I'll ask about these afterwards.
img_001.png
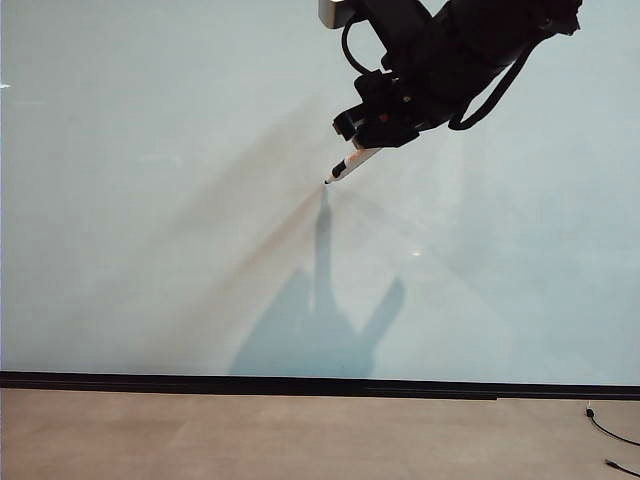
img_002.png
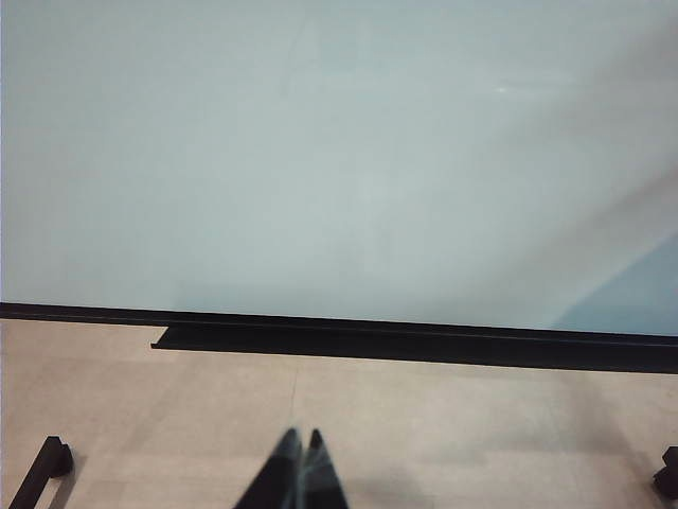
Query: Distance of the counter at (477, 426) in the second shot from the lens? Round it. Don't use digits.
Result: fifty centimetres
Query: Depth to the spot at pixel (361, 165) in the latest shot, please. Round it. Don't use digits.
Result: fifty-two centimetres
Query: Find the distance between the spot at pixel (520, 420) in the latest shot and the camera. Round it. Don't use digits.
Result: fifty-one centimetres
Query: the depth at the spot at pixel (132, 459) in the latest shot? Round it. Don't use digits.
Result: forty-six centimetres
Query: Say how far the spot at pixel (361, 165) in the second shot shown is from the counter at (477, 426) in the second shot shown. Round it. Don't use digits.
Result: thirty centimetres
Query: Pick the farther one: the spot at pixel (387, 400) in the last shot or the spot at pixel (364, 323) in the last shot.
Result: the spot at pixel (364, 323) in the last shot
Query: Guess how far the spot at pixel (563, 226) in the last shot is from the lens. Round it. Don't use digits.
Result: fifty-six centimetres
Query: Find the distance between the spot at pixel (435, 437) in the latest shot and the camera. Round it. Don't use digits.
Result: forty-nine centimetres
